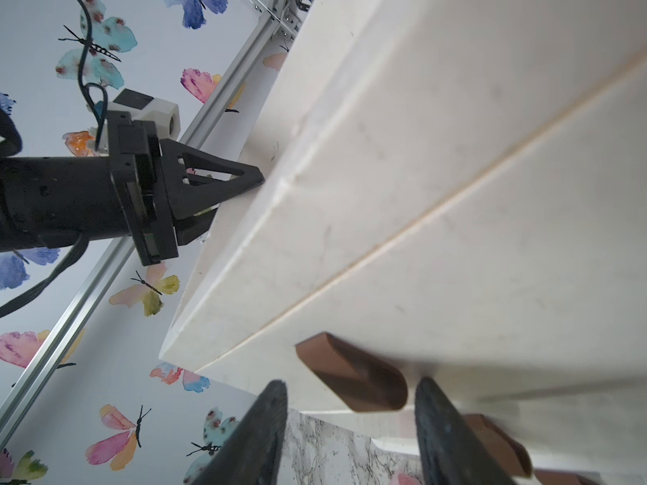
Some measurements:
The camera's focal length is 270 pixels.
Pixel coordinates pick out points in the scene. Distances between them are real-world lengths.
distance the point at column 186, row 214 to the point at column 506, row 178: 8.0 inches.
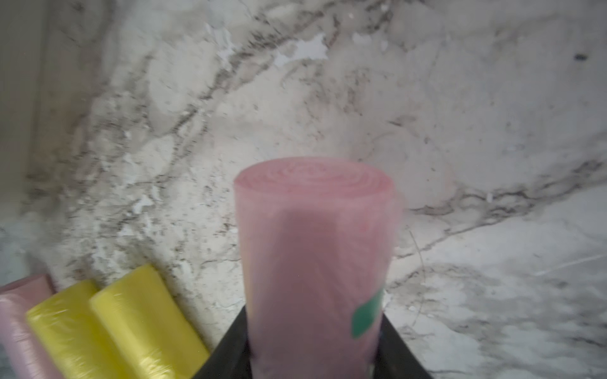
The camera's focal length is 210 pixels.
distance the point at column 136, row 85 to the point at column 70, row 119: 3.6 inches.
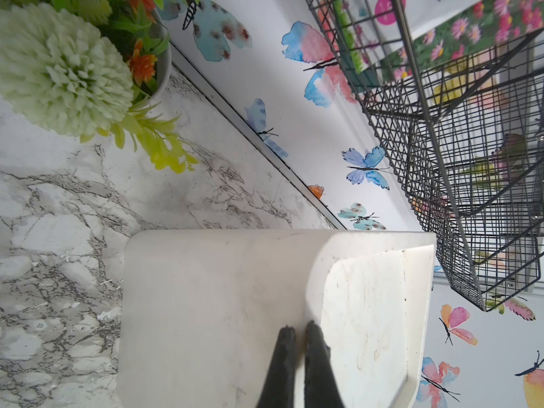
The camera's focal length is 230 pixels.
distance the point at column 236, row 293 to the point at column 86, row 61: 5.8 inches.
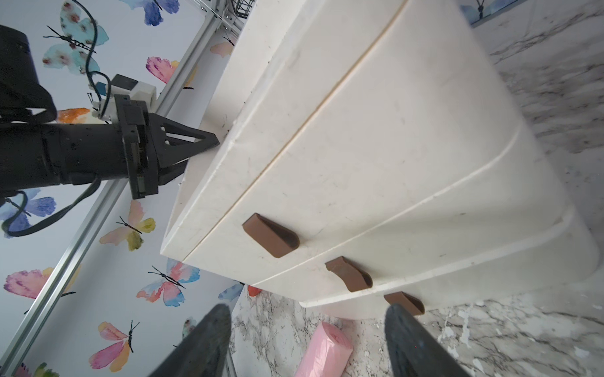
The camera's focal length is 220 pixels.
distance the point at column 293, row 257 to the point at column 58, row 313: 26.2 inches.
